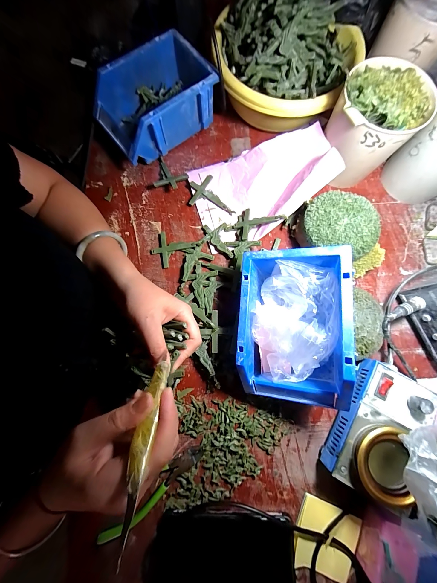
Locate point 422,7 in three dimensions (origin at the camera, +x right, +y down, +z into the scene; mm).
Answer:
(268, -373, 294)

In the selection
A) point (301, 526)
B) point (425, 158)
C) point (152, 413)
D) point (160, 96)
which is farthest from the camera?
point (160, 96)

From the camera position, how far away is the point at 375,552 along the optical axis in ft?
0.853

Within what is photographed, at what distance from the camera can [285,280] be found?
0.292 meters

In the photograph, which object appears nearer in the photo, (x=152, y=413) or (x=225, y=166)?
(x=152, y=413)

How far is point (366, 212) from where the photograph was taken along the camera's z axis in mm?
316

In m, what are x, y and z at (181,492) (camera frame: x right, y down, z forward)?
(-0.048, 0.264, 0.294)

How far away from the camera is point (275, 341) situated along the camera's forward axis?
28.3 cm

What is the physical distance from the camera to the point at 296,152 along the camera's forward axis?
348mm

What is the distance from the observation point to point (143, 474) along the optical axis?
0.149 m

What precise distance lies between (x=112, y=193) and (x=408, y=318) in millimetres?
516

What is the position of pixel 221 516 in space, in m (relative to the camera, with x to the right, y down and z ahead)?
(0.004, 0.290, 0.289)

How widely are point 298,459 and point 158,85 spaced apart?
63.0 centimetres

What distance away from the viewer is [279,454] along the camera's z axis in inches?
12.13

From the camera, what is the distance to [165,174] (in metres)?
0.376

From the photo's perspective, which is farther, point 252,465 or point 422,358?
point 422,358

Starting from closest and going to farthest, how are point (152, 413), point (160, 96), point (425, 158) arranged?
point (152, 413)
point (425, 158)
point (160, 96)

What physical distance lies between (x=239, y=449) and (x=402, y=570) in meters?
0.209

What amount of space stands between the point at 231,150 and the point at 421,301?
0.380 metres

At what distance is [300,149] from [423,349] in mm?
358

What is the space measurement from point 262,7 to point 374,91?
0.204 m

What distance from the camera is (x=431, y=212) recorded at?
38.3 centimetres

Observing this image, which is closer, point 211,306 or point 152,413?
point 152,413
